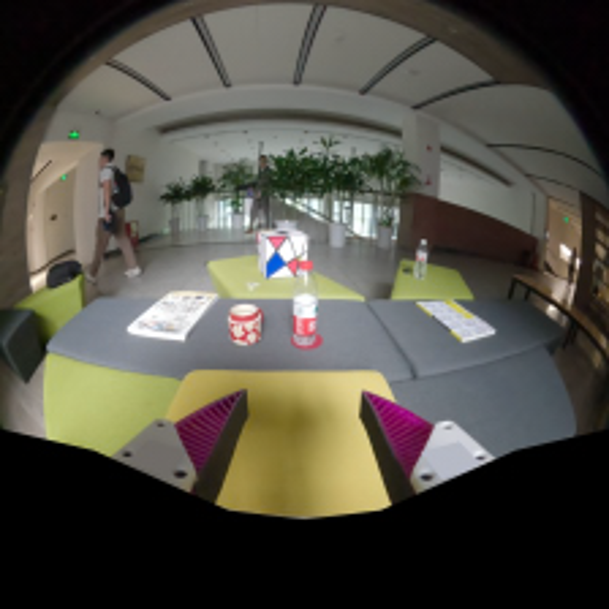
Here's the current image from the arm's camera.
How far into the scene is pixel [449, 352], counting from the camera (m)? 0.624 metres
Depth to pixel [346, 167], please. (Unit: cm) 355.0 centimetres
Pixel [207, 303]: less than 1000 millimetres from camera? yes
